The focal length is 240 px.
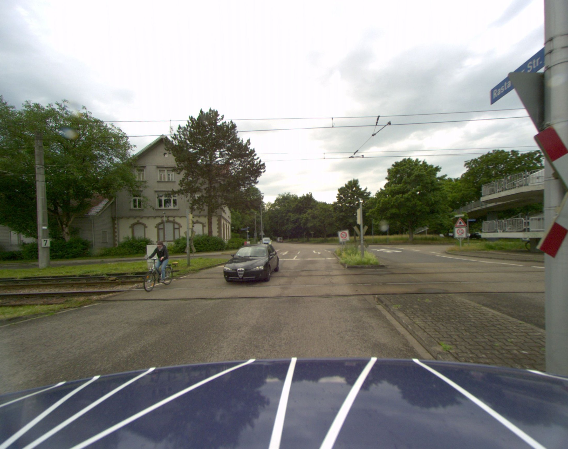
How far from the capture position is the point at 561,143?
2091mm

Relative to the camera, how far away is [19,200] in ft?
82.5

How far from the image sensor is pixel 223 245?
1172 inches

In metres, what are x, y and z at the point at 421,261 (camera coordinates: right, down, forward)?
(6.97, 1.88, 11.47)

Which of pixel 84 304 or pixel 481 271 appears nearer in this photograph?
pixel 84 304

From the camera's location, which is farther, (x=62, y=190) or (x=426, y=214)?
(x=426, y=214)

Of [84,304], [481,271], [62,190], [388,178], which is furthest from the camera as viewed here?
[388,178]

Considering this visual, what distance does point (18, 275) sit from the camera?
13.8 metres

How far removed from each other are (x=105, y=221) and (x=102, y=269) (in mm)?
17998

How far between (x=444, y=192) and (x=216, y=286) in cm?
3579

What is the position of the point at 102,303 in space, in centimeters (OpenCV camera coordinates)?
(-534, 237, 713)

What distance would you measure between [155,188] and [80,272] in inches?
768

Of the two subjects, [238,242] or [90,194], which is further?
[238,242]

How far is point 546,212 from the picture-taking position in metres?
15.3

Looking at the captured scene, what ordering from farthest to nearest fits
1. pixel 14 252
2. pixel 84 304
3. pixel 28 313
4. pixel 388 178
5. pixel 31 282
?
1. pixel 388 178
2. pixel 14 252
3. pixel 31 282
4. pixel 84 304
5. pixel 28 313

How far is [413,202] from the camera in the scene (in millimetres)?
33135

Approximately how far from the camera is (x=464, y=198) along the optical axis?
44801 millimetres

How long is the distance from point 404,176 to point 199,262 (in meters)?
30.8

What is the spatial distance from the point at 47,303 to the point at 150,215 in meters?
25.1

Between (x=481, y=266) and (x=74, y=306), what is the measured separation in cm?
1473

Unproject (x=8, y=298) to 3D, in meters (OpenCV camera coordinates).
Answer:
(-9.74, 2.64, 8.72)

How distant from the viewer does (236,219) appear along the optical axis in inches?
2296

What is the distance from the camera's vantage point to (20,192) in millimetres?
21894
